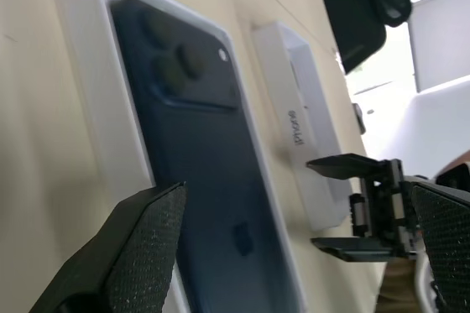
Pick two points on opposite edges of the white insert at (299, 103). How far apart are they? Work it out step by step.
Physical size ≈ 18.9 cm
Opposite edges: (275, 23), (336, 225)
Size in the image = √((336 - 275)² + (225 - 23)²) = 211 px
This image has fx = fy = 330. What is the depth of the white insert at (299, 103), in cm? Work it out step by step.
Distance from the camera = focal length × physical size / size in the image = 330 × 18.9 / 211 = 29.6 cm
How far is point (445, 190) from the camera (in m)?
0.086
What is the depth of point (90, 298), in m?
0.055
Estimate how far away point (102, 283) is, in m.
0.056
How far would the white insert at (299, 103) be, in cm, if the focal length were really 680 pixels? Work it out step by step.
Distance from the camera = focal length × physical size / size in the image = 680 × 18.9 / 211 = 60.9 cm
